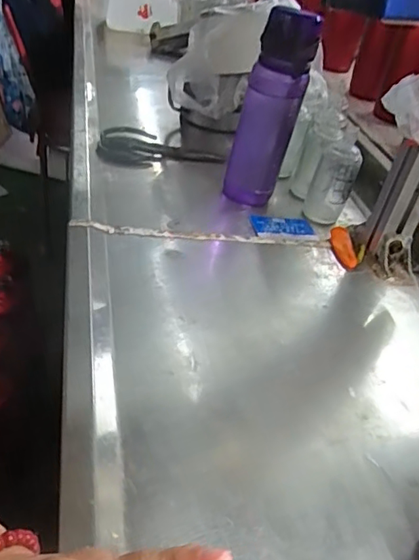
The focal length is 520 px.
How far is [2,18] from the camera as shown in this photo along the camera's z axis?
1.278 meters

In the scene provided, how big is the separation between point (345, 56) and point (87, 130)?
714 mm

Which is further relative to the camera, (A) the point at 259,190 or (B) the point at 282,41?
(A) the point at 259,190

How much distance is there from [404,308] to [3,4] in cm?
120.0

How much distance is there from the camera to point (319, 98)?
861mm

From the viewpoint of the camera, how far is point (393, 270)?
2.224 ft

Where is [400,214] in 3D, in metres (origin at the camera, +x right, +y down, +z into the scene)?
(0.227, -0.076, 0.665)

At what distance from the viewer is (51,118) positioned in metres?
1.451

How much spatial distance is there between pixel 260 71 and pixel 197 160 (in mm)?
188

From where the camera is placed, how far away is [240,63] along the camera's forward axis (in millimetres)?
892

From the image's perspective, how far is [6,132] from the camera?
1.441m

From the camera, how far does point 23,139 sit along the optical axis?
192.1 centimetres

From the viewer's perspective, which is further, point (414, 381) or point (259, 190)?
point (259, 190)

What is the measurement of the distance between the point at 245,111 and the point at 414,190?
9.22 inches

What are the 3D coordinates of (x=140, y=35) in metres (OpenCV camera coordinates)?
(-0.176, -0.603, 1.377)

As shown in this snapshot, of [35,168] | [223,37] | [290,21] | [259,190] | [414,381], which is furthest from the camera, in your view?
[35,168]

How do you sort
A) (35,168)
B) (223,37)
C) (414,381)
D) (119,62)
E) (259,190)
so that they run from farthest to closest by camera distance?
1. (35,168)
2. (119,62)
3. (223,37)
4. (259,190)
5. (414,381)

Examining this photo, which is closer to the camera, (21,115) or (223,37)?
(223,37)

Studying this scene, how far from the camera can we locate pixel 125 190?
2.409 ft

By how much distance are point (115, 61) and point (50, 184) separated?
0.825m

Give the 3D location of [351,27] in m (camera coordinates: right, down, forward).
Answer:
(0.303, -0.542, 1.250)

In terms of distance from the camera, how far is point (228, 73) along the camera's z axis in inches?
35.63
